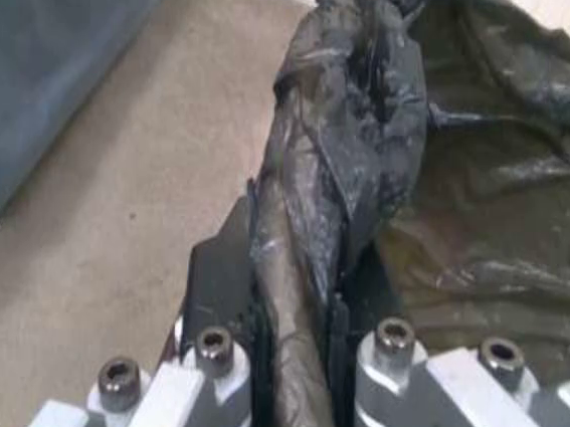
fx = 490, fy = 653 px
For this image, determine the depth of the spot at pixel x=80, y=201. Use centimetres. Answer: 66.5
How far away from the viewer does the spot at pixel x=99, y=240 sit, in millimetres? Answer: 639
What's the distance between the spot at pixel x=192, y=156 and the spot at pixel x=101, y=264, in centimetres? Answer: 20.2
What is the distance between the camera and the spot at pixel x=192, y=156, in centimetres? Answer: 75.5
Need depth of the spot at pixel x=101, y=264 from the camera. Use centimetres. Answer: 62.1
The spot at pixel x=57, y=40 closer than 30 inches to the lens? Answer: yes
